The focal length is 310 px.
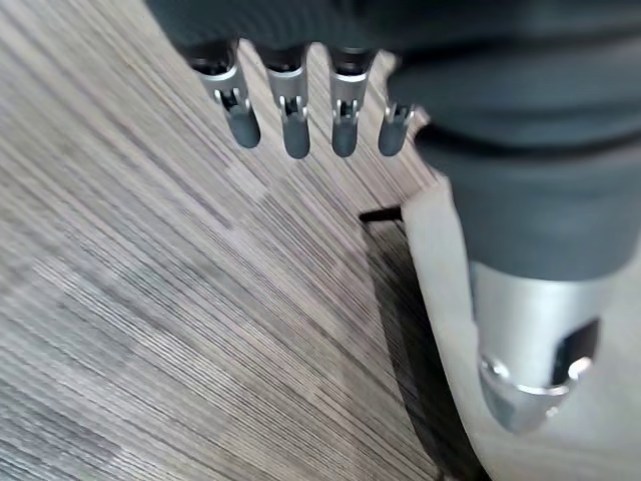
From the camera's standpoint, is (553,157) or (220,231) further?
(220,231)

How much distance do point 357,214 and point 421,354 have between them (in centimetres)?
34.9

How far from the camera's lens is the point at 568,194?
0.06 metres

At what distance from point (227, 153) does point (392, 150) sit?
0.42m

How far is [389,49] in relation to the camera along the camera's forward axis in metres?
0.06

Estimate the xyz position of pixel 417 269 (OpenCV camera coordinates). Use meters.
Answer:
(0.153, 0.019, 0.534)

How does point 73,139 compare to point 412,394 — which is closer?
point 73,139

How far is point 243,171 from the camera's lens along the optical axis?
1.703 ft

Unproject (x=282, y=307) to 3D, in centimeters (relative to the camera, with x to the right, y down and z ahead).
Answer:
(-7.2, 7.9, 50.8)

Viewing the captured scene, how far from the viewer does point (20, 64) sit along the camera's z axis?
0.35 m

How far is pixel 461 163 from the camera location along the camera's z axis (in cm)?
6.3

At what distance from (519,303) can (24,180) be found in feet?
1.51

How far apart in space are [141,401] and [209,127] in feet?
1.29

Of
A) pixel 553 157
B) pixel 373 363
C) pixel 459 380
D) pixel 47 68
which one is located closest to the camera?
pixel 553 157

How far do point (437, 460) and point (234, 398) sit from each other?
1.637 ft

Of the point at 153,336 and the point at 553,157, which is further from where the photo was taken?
the point at 153,336

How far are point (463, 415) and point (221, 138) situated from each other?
0.58m

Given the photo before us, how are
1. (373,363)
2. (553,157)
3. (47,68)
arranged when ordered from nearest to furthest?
1. (553,157)
2. (47,68)
3. (373,363)

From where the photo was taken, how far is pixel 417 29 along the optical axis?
0.05 metres

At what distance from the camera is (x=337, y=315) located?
0.58 m

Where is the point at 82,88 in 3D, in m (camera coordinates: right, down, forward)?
(-0.303, -0.210, 0.390)

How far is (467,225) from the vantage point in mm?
75

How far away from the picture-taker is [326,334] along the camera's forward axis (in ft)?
1.81
